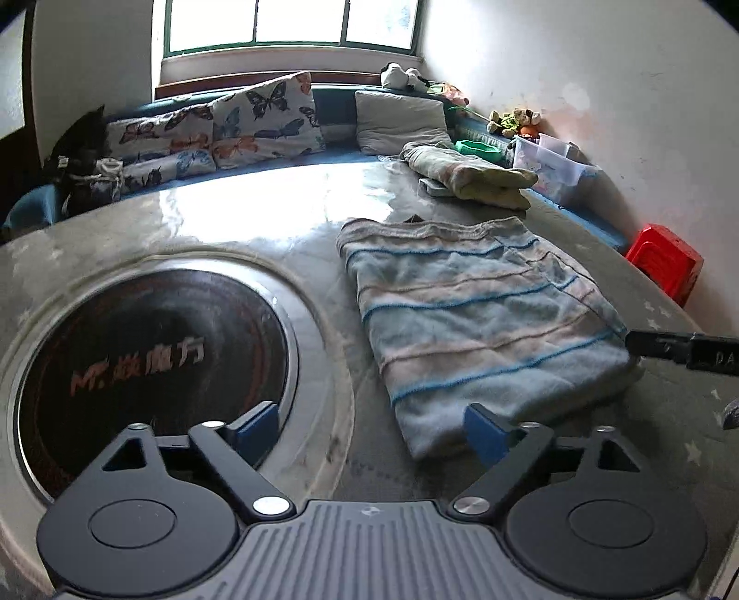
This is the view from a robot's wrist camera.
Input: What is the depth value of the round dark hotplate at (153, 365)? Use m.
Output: 0.196 m
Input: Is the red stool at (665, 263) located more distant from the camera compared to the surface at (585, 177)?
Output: No
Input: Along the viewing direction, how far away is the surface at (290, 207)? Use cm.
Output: 37.8 cm
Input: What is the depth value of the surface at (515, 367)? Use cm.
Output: 20.0 cm
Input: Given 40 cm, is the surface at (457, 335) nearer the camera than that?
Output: Yes
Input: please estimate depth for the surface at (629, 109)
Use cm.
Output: 108.0 cm
